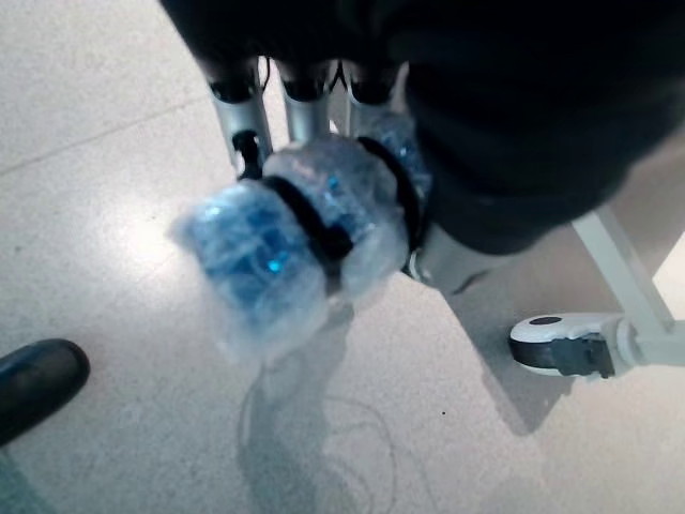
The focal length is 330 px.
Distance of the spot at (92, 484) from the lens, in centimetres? 33.5 centimetres
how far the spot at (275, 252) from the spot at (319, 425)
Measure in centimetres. 36.1 centimetres
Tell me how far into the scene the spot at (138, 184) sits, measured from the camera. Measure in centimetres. 40.7 centimetres
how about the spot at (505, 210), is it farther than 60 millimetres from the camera yes
